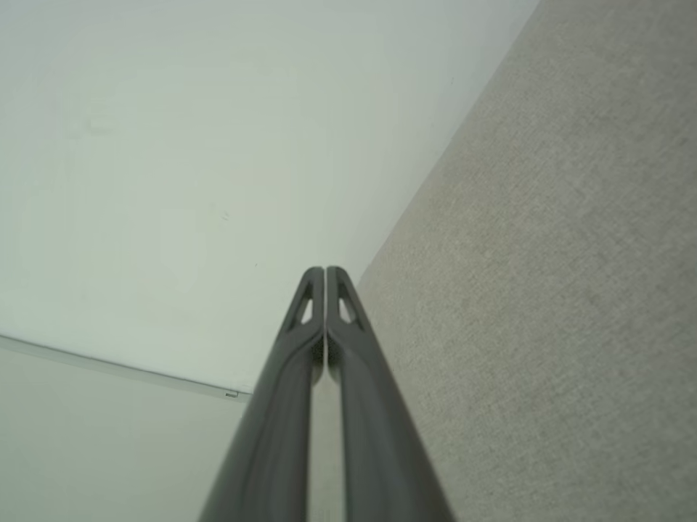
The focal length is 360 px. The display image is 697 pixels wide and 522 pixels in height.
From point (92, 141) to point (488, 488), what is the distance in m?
0.77

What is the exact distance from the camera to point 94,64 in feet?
1.73

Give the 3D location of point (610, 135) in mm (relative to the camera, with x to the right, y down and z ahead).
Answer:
(145, -70, 202)

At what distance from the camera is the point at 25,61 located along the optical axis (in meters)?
0.52

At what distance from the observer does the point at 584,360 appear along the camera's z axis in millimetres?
178

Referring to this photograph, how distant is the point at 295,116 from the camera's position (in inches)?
22.80

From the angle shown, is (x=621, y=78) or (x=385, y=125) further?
(x=385, y=125)

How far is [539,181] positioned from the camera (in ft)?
0.79

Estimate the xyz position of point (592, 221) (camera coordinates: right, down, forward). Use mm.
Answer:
(130, -21, 196)

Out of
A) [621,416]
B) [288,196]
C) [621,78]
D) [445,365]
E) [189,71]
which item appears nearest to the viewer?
[621,416]

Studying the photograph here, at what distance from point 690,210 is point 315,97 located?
51.4cm

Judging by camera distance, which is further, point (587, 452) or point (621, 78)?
point (621, 78)

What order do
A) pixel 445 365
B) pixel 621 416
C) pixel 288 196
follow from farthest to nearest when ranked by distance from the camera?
pixel 288 196 > pixel 445 365 > pixel 621 416

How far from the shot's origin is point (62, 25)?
49.3 cm

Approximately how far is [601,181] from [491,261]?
84mm

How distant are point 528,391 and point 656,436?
0.06 m

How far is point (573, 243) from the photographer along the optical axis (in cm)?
20.2

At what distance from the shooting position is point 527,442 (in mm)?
193

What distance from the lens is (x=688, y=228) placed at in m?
0.15

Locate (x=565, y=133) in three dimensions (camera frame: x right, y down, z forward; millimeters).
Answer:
(139, -82, 233)

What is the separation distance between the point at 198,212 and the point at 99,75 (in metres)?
0.28

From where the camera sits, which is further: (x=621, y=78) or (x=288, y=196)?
(x=288, y=196)

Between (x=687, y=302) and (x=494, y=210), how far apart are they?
14.5 cm
